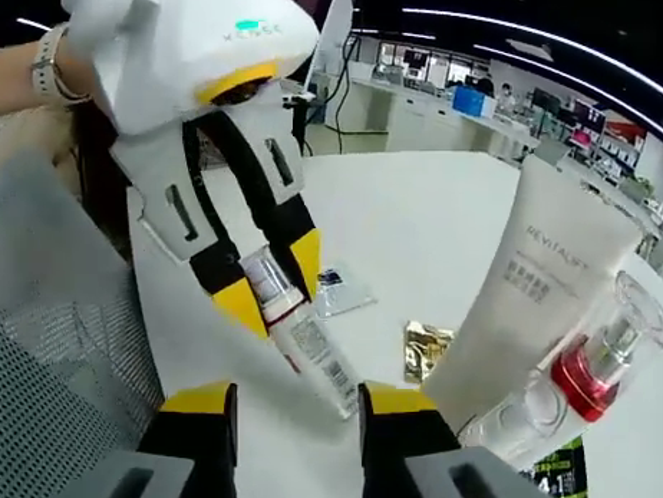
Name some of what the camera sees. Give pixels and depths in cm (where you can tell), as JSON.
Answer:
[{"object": "white tube", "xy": [534, 294], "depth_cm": 10.6}, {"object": "red-collared bottle", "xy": [591, 366]}, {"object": "grey mesh basket", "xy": [3, 337]}, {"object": "dark sachet", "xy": [340, 287], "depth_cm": 29.9}, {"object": "clear jar", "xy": [520, 416]}, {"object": "green-black sachet", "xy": [558, 467]}]

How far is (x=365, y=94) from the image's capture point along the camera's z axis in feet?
10.446

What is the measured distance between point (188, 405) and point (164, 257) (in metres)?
0.256

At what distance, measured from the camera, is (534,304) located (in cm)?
10.6

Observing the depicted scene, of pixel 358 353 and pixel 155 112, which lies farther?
pixel 358 353

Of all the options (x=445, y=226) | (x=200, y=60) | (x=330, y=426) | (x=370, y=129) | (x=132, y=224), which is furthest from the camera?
(x=370, y=129)

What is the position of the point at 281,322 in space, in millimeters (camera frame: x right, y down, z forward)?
(-27, 41, 164)

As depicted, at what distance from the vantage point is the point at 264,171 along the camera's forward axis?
0.144 meters

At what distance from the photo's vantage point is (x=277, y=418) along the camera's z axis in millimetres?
180

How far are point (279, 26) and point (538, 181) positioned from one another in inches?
4.23

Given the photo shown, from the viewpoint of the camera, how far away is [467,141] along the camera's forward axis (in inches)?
97.35

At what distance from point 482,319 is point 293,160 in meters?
0.124

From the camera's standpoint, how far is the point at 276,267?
17.1cm

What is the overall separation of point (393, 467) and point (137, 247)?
344mm

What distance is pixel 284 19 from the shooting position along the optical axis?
0.066 meters

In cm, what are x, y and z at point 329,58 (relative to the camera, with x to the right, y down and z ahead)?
(2.9, -245.1, 334.3)

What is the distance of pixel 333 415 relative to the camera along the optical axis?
18.9 cm

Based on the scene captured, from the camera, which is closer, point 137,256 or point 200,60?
point 200,60
